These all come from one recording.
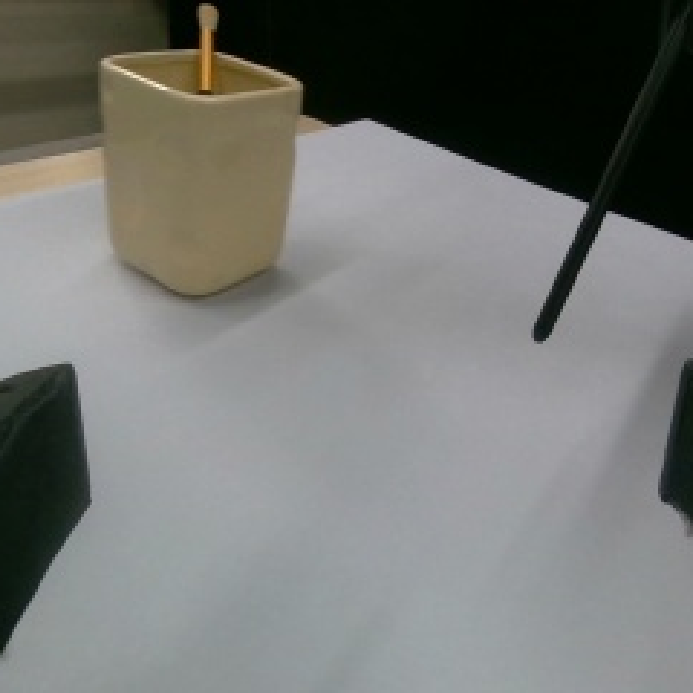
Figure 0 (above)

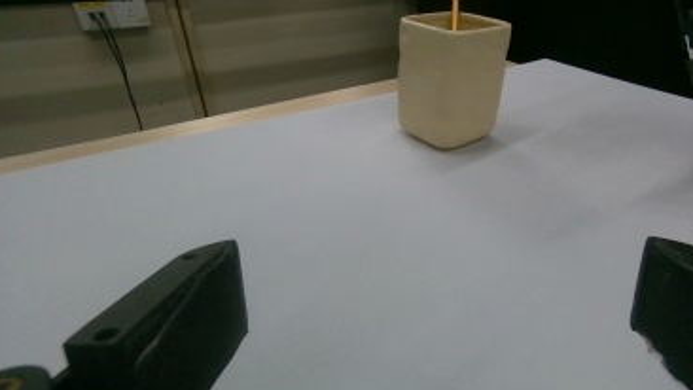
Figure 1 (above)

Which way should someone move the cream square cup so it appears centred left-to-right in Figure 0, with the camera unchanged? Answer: right
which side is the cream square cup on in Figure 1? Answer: right
